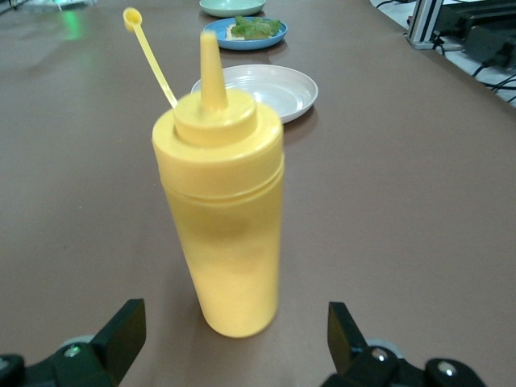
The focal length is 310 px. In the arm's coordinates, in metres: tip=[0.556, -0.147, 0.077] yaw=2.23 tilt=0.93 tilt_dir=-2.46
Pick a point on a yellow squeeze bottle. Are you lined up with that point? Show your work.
Yellow squeeze bottle: pixel (218, 144)
Going straight down, the gripper lands at: (248, 363)
Offset right in the picture ≈ -0.004 m
Offset up in the picture ≈ 0.028 m
Picture right, in the arm's axes = (cos(yaw), sin(yaw)) = (cos(2.23), sin(2.23)) = (-0.612, 0.790)
Picture up, in the arm's axes = (-sin(yaw), cos(yaw)) = (-0.790, -0.612)
Move = offset right · picture right + offset up · picture up = -0.004 · (-0.612, 0.790) + 0.028 · (-0.790, -0.612) = (-0.020, -0.020) m
New position = tip + move = (0.556, -0.147) + (-0.020, -0.020) = (0.536, -0.167) m
Distance to move = √((-0.020)² + (-0.020)²) = 0.028 m
Lined up (within 0.02 m)? 0.028 ≥ 0.02, so no
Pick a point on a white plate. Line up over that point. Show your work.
White plate: pixel (278, 86)
Going straight down, the gripper lands at: (248, 363)
Offset right in the picture ≈ 0.047 m
Offset up in the picture ≈ 0.439 m
Picture right, in the arm's axes = (cos(yaw), sin(yaw)) = (cos(2.23), sin(2.23)) = (-0.612, 0.790)
Picture up, in the arm's axes = (-sin(yaw), cos(yaw)) = (-0.790, -0.612)
Move = offset right · picture right + offset up · picture up = 0.047 · (-0.612, 0.790) + 0.439 · (-0.790, -0.612) = (-0.376, -0.232) m
New position = tip + move = (0.556, -0.147) + (-0.376, -0.232) = (0.180, -0.379) m
Distance to move = √((-0.376)² + (-0.232)²) = 0.442 m
Already lined up (within 0.02 m)? 0.442 ≥ 0.02, so no
